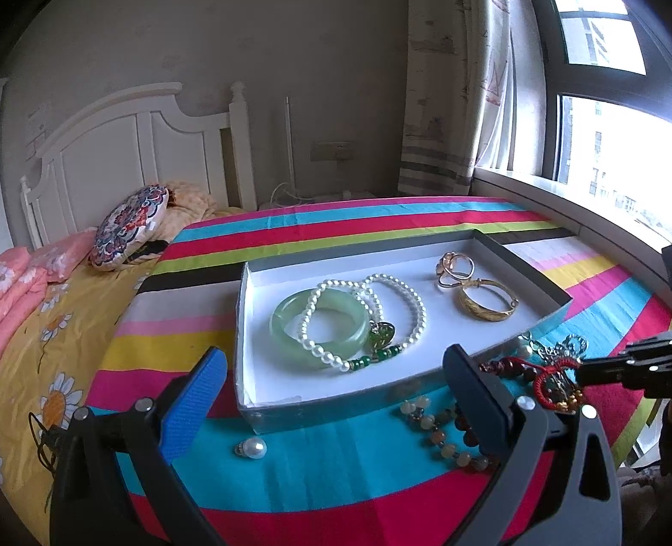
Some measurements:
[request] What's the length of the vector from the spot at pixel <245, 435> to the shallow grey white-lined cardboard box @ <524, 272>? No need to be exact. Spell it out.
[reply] Twelve inches.
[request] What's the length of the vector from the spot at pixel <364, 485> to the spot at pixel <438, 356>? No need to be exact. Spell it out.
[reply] Four inches.
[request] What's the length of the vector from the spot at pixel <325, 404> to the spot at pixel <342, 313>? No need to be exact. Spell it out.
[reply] Four inches.
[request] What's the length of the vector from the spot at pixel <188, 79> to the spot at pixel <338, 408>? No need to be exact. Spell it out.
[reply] Fifty inches.
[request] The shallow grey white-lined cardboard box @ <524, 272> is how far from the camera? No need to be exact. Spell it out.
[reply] Nine inches.
